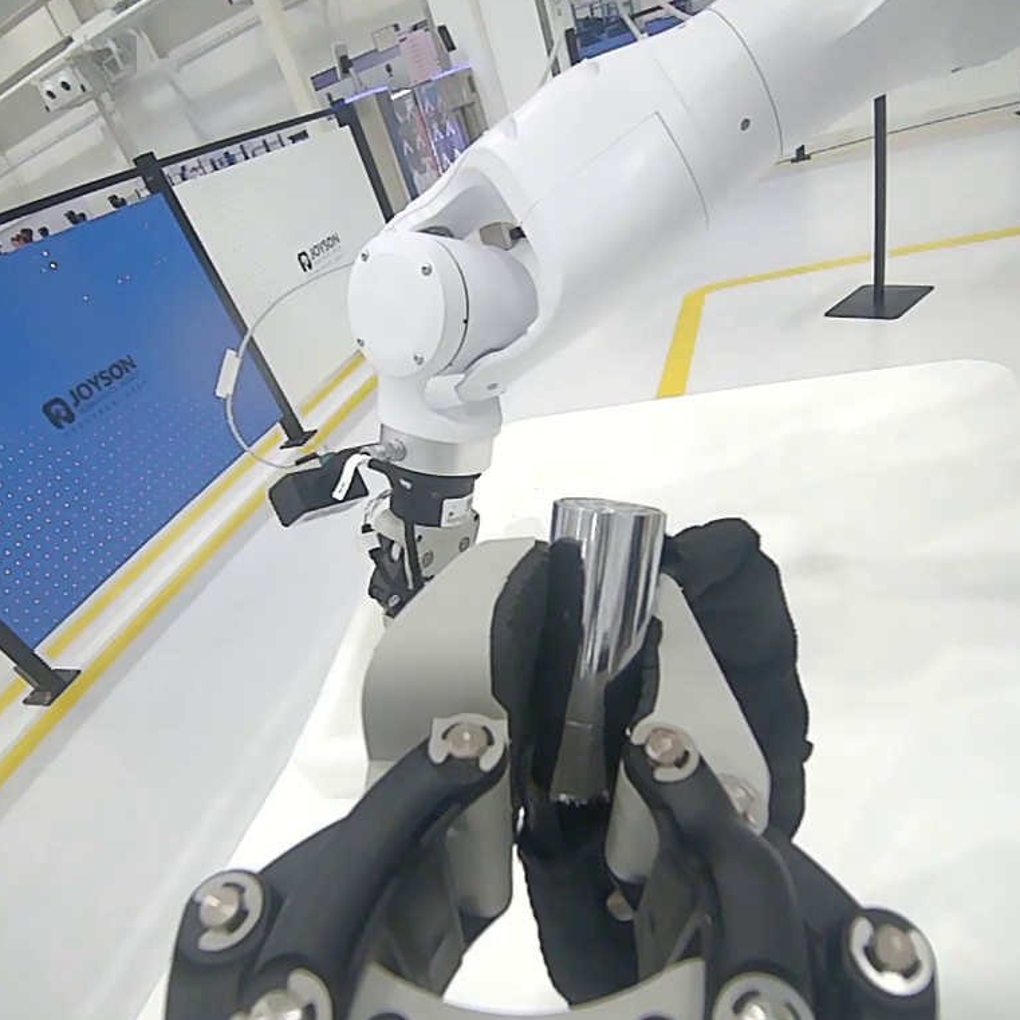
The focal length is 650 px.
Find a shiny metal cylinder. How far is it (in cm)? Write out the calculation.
Pixel: (603, 547)
Opposite edges: (577, 801), (611, 501)
Size in pixels = sqrt((611 - 577)**2 + (801 - 501)**2) = 302 px
Actual size ~ 5.1 cm
Depth = focal length * actual size / size in pixels = 650 * 5.1 / 302 = 11.0 cm
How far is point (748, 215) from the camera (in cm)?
365.0
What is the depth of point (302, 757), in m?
0.447
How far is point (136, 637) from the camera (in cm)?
204.1
